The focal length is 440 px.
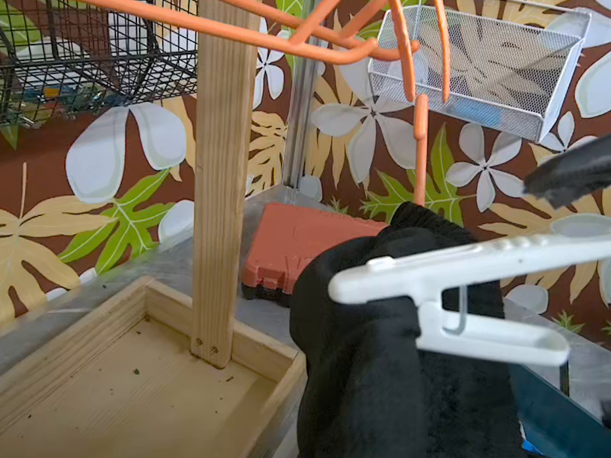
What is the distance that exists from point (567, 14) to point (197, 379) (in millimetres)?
668

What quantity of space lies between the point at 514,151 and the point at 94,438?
686mm

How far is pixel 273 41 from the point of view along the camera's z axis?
0.239m

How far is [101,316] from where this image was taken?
0.521 m

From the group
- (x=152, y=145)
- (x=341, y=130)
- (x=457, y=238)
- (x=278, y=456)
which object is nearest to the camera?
(x=457, y=238)

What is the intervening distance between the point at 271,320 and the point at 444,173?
41.2 centimetres

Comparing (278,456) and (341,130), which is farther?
(341,130)

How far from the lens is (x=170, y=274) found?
66.7cm

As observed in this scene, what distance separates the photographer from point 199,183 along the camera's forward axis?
434mm

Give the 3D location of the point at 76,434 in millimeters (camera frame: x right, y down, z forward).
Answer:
(-220, 189, 453)

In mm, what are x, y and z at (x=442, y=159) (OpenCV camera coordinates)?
(254, -118, 790)

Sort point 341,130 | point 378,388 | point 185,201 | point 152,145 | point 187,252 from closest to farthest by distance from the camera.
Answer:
1. point 378,388
2. point 152,145
3. point 187,252
4. point 185,201
5. point 341,130

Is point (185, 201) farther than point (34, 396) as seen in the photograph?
Yes

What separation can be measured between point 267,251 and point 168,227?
204 millimetres

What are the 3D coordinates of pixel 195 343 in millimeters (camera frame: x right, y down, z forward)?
(-126, 129, 537)

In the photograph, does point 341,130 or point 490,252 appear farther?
point 341,130

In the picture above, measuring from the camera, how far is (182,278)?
662 millimetres

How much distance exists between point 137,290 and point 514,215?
23.78 inches

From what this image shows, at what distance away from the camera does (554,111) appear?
0.585 metres

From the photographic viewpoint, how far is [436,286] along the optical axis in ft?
0.334

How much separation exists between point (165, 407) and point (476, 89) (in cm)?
61.9

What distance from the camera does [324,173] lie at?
0.961 metres

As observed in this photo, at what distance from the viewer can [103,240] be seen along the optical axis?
662mm
